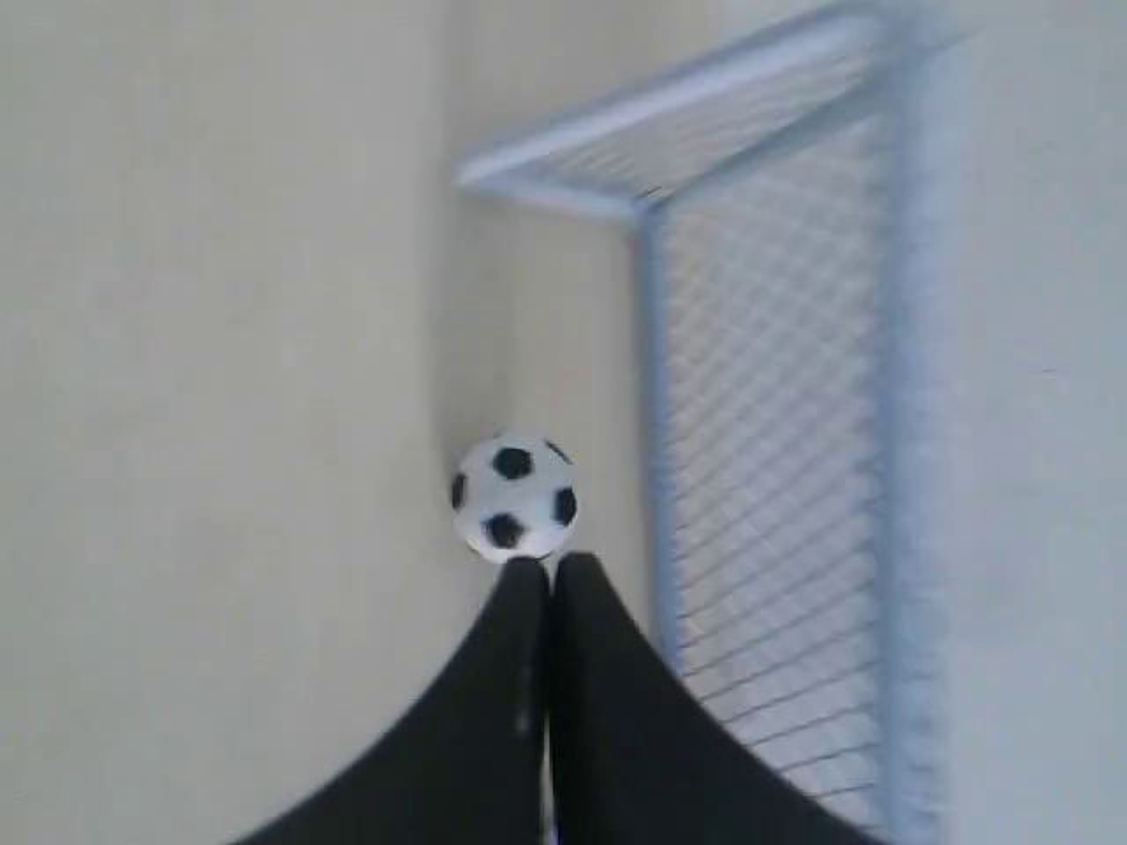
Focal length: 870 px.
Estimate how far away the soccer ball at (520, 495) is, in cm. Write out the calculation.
True size: about 2.9 cm
Endpoints: (454, 505), (572, 488)
Size in the image = sqrt((572 - 454)^2 + (505 - 488)^2) = 119 px
Depth = focal length * true size / size in the image = 870 * 2.9 / 119 = 21.2 cm
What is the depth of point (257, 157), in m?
0.184
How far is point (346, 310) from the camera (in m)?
0.202
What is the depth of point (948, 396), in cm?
27.8
